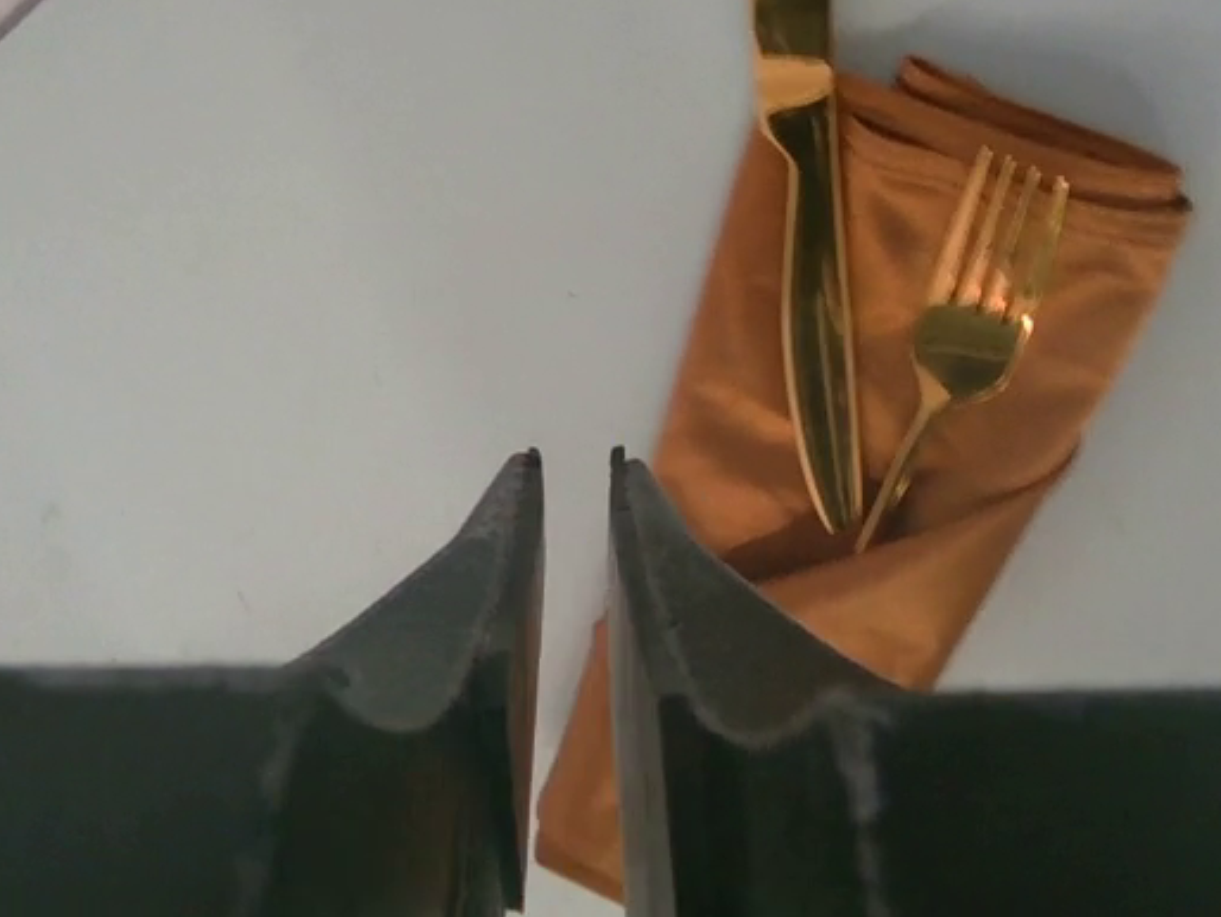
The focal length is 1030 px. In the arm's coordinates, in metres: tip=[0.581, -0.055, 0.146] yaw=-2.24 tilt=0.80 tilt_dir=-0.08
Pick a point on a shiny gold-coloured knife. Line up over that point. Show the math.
Shiny gold-coloured knife: at (839, 466)
Where the gripper would land: (819, 320)
Gap right in the picture: about 0.007 m
Gap up in the picture: about -0.038 m
Picture right, in the arm's axes = (cos(yaw), sin(yaw)) = (cos(-2.24), sin(-2.24)) = (-0.620, -0.784)
Picture up, in the arm's axes = (-sin(yaw), cos(yaw)) = (0.784, -0.620)
Move = gap right * picture right + gap up * picture up = 0.007 * (-0.620, -0.784) + (-0.038) * (0.784, -0.620) = (-0.034, 0.018) m
Target = tip + move = (0.581, -0.055) + (-0.034, 0.018) = (0.547, -0.037) m
Distance to move = sqrt((-0.034)^2 + 0.018^2) = 0.038 m
Lined up before the move (within 0.02 m)? 0.038 >= 0.02, so no
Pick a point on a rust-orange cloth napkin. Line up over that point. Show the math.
Rust-orange cloth napkin: at (889, 602)
Where the gripper would land: (819, 320)
Gap right in the picture: about 0.023 m
Gap up in the picture: about -0.069 m
Picture right, in the arm's axes = (cos(yaw), sin(yaw)) = (cos(-2.24), sin(-2.24)) = (-0.620, -0.784)
Picture up, in the arm's axes = (-sin(yaw), cos(yaw)) = (0.784, -0.620)
Move = gap right * picture right + gap up * picture up = 0.023 * (-0.620, -0.784) + (-0.069) * (0.784, -0.620) = (-0.068, 0.025) m
Target = tip + move = (0.581, -0.055) + (-0.068, 0.025) = (0.513, -0.030) m
Distance to move = sqrt((-0.068)^2 + 0.025^2) = 0.072 m
Lined up before the move (within 0.02 m)? 0.072 >= 0.02, so no
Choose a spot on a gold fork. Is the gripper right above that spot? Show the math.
Gold fork: at (972, 329)
Where the gripper would land: (819, 320)
Gap right in the picture: about 0.036 m
Gap up in the picture: about 0.002 m
Picture right, in the arm's axes = (cos(yaw), sin(yaw)) = (cos(-2.24), sin(-2.24)) = (-0.620, -0.784)
Picture up, in the arm's axes = (-sin(yaw), cos(yaw)) = (0.784, -0.620)
Move = gap right * picture right + gap up * picture up = 0.036 * (-0.620, -0.784) + 0.002 * (0.784, -0.620) = (-0.021, -0.029) m
Target = tip + move = (0.581, -0.055) + (-0.021, -0.029) = (0.560, -0.084) m
Distance to move = sqrt((-0.021)^2 + (-0.029)^2) = 0.036 m
Lined up (within 0.02 m)? 0.036 >= 0.02, so no
